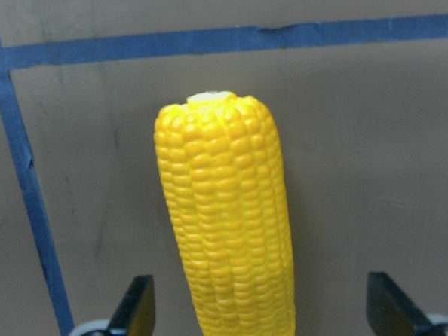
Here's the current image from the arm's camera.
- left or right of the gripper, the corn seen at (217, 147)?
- Left, as far as I can tell.
